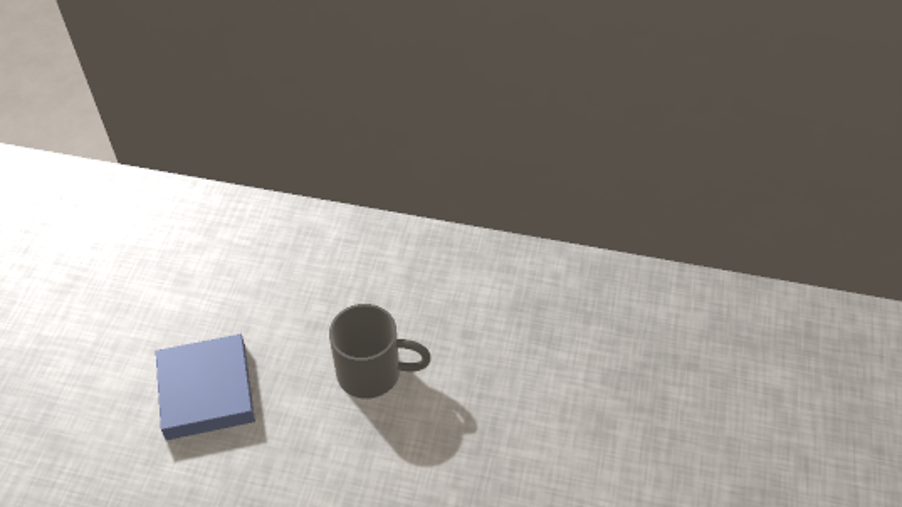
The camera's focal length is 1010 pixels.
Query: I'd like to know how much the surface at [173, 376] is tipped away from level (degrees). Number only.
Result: 0
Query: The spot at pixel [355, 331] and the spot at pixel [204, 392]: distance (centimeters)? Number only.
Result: 17
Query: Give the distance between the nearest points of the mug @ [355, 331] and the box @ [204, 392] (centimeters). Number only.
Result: 9
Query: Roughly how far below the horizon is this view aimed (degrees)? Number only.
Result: 52
